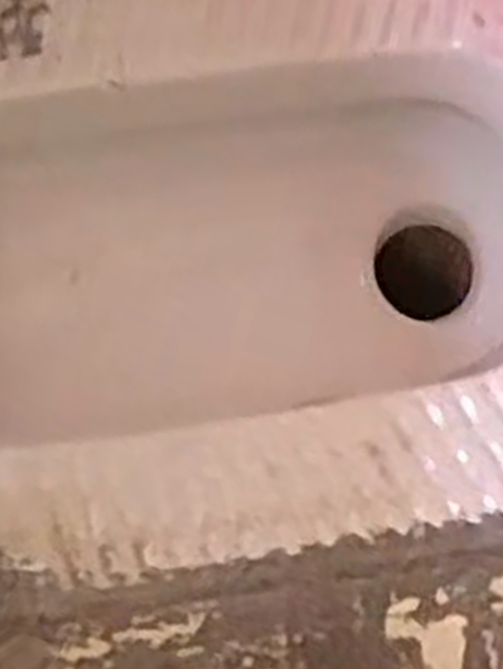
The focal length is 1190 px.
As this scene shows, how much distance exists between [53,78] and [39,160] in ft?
0.198

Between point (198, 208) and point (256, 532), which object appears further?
point (198, 208)

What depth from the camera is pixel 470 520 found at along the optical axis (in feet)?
2.306

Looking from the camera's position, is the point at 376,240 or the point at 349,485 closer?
the point at 349,485

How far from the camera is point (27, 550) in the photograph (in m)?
0.695

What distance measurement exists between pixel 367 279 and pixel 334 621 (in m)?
0.296

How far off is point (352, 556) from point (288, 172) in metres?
0.286

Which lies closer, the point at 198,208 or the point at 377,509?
the point at 377,509

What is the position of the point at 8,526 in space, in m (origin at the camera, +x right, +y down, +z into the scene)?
(-0.140, 0.110, 0.698)

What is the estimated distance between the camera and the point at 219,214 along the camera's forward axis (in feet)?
2.795

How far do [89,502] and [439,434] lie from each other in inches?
8.31

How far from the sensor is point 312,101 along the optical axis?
2.617 feet

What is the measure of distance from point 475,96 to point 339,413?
0.771ft

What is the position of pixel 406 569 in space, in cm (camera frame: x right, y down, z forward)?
(9.0, 13.5, 69.6)

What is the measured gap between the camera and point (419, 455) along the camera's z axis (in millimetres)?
714

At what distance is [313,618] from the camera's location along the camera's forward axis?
68.9 cm

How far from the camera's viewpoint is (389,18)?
0.759 m

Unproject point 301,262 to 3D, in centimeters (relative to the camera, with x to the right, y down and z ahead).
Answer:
(3.7, -5.4, 88.6)

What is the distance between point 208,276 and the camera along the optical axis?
873mm

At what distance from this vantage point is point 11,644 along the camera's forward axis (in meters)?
0.682

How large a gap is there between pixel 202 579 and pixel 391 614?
4.30 inches
